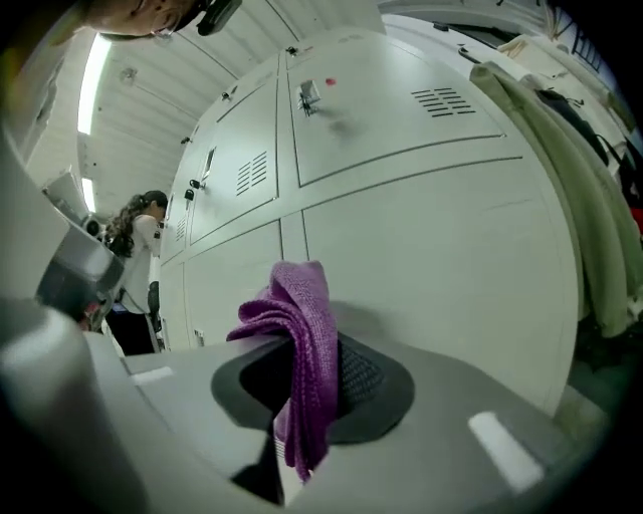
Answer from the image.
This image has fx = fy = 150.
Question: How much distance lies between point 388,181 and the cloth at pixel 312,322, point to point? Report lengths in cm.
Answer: 13.5 centimetres.

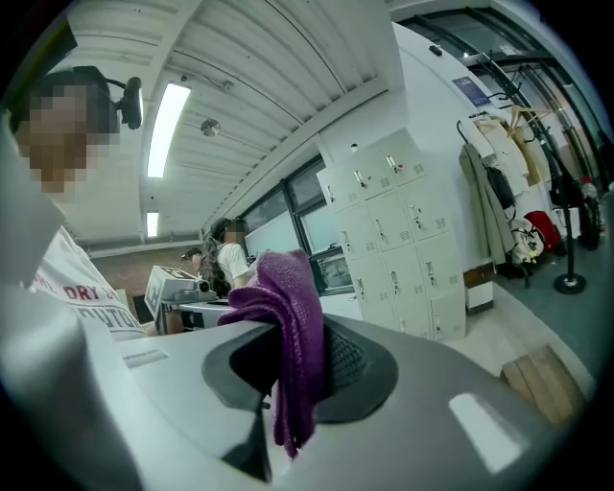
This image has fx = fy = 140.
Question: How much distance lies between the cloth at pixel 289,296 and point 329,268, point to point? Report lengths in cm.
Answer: 236.3 centimetres.

